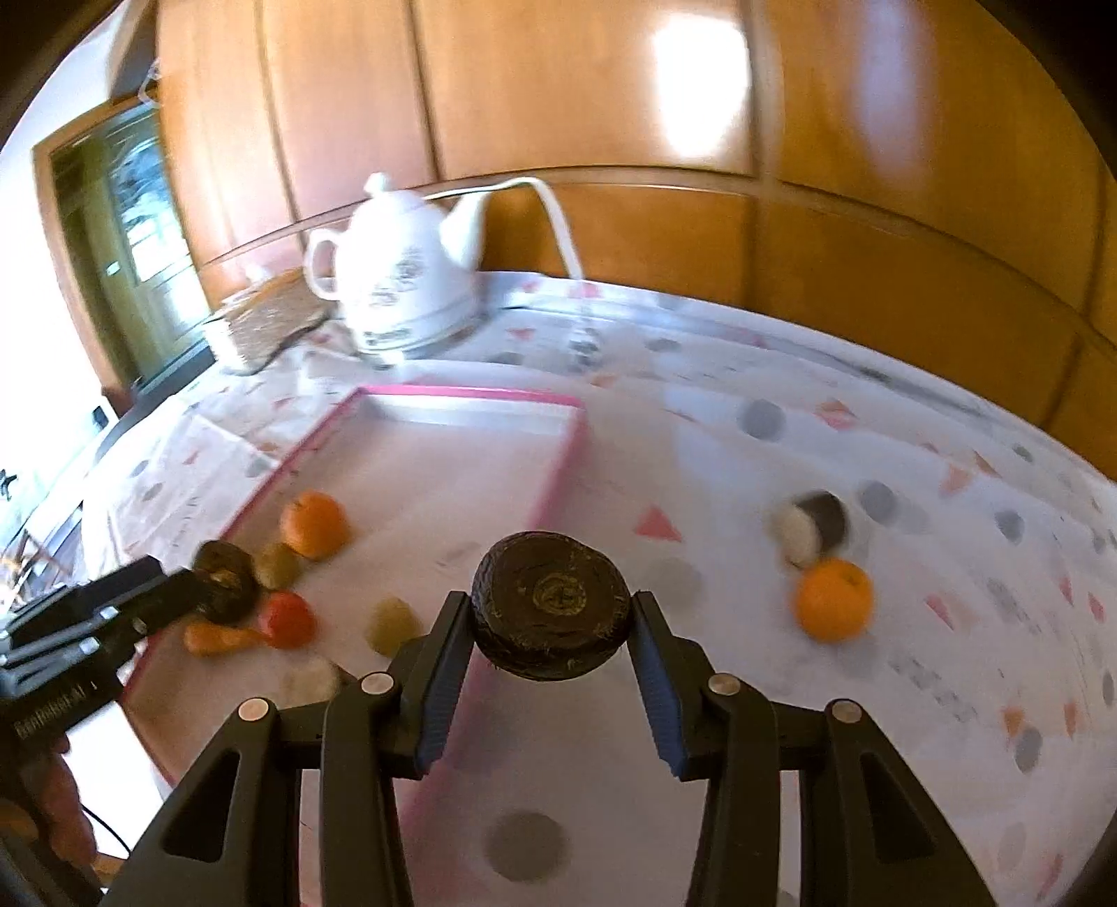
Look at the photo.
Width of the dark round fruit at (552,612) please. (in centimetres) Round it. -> 4 centimetres
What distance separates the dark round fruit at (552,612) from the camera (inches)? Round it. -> 4 inches
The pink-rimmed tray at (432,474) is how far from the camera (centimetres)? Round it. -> 27 centimetres
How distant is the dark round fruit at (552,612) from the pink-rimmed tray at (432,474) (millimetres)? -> 183 millimetres
